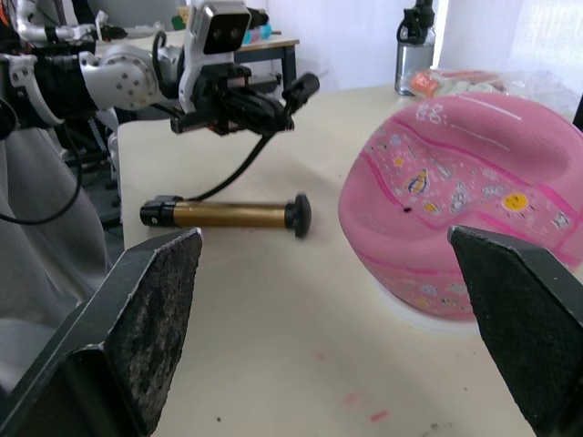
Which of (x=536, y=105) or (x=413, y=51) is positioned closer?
(x=536, y=105)

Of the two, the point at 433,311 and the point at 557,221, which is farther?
the point at 433,311

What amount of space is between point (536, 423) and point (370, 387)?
17.8cm

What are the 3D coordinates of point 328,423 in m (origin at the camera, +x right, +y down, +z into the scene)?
(0.022, 0.125, 0.212)

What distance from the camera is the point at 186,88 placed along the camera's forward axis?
0.32m

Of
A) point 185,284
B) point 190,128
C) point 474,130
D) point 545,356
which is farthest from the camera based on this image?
point 190,128

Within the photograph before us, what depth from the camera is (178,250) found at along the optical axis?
8.5 centimetres

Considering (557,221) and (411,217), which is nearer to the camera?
(557,221)

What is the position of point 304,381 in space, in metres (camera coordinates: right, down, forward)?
(0.009, 0.110, 0.237)

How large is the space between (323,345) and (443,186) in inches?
5.65

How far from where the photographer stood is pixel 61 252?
0.92 metres

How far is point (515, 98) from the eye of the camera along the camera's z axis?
0.23m

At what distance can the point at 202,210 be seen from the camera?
390 mm

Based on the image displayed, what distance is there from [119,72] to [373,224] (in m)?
0.28

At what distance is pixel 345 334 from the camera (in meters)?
0.27

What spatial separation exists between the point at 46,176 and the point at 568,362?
37.19 inches

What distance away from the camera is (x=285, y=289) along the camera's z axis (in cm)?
30.9

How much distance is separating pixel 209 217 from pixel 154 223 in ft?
0.21

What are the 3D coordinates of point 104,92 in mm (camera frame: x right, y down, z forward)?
(-185, -121, 350)

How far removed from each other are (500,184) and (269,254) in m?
0.21

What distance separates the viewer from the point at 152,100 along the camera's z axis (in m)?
0.37

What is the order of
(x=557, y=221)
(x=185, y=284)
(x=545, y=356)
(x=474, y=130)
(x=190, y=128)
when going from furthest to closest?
(x=190, y=128) > (x=474, y=130) > (x=557, y=221) > (x=185, y=284) > (x=545, y=356)

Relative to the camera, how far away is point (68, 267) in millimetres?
938
